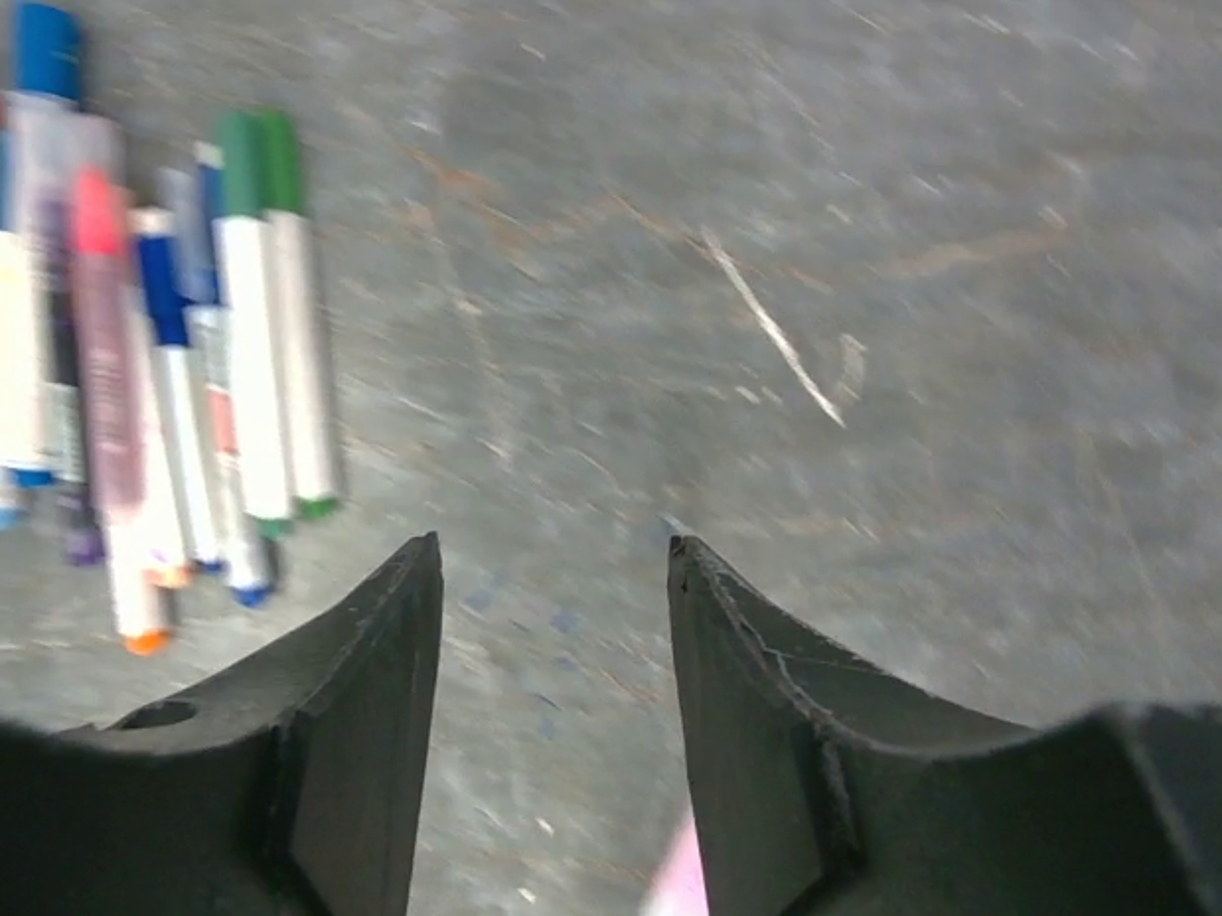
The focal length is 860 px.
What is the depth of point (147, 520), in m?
0.259
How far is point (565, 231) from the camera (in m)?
0.258
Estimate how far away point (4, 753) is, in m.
0.038
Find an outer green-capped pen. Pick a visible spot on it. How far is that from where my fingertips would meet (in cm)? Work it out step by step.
Where the fingertips would meet: at (555, 553), depth ≈ 15.0 cm
Outer green-capped pen: at (305, 356), depth ≈ 25.8 cm
Forward = object depth − fingertip depth = 25.8 − 15.0 = 10.8 cm
Right of the fingertips ≈ -7.7 cm
Down from the fingertips ≈ -4.7 cm
Total distance = √(forward² + right² + down²) = √(10.8² + (-7.7)² + (-4.7)²) = 14.1 cm
